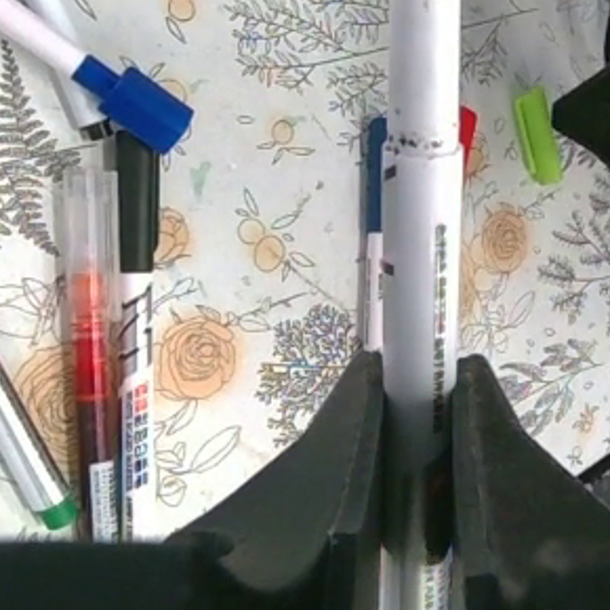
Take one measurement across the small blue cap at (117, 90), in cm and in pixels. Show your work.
True size ≈ 3.3 cm
Endpoints: (82, 64), (182, 138)
Apparent size = sqrt((182 - 82)^2 + (138 - 64)^2) = 124 px
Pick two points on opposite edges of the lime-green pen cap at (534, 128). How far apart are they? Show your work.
True size ≈ 4.0 cm
Endpoints: (527, 92), (546, 183)
Apparent size = sqrt((546 - 527)^2 + (183 - 92)^2) = 93 px
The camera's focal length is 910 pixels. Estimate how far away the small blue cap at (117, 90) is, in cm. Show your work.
Distance = focal length * true size / apparent size = 910 * 3.3 / 124 = 24.2 cm
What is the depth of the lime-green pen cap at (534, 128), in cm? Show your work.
Distance = focal length * true size / apparent size = 910 * 4.0 / 93 = 39.1 cm
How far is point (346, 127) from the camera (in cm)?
32.9
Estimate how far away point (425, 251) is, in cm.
11.0
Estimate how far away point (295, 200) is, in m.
0.313
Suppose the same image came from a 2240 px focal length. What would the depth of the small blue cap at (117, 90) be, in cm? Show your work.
Distance = focal length * true size / apparent size = 2240 * 3.3 / 124 = 59.6 cm
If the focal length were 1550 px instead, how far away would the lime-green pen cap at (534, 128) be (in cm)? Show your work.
Distance = focal length * true size / apparent size = 1550 * 4.0 / 93 = 66.7 cm
